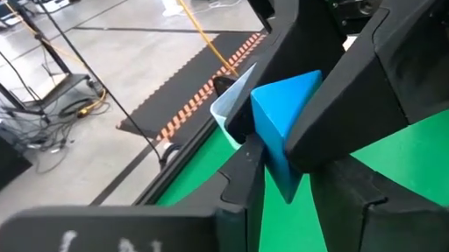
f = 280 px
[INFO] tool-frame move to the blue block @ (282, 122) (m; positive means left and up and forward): 0.003, 0.020, -0.016
